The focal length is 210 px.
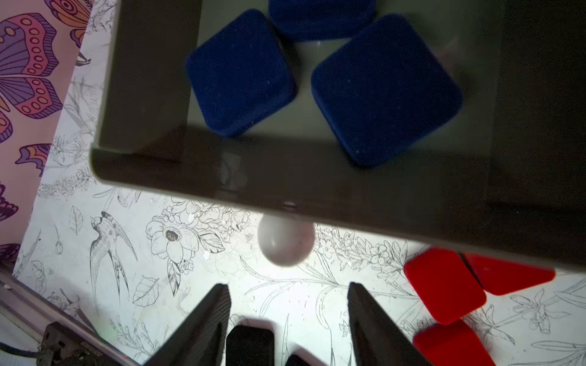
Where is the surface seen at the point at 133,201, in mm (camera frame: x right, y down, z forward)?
(-259, 34, 343)

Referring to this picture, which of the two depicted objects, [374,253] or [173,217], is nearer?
[374,253]

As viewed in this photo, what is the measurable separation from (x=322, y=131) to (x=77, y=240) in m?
0.480

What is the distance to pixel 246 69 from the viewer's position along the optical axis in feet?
0.384

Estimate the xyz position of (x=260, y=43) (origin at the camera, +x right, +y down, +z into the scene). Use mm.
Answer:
(-16, -72, 116)

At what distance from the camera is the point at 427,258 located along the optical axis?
0.219 metres

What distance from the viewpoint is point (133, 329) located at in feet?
1.049

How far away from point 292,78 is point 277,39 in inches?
0.91

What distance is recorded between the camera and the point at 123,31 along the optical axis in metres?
0.106

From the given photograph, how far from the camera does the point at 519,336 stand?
20.9cm

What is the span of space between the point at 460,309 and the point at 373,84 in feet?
0.768

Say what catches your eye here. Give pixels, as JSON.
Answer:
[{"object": "open drawer", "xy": [380, 196]}]

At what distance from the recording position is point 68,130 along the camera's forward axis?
397 mm

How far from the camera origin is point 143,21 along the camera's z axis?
0.375ft

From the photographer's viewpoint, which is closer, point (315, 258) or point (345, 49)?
point (345, 49)

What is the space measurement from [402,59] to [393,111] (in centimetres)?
2.4

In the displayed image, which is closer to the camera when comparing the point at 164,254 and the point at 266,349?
the point at 266,349

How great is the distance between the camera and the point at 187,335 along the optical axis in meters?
0.065
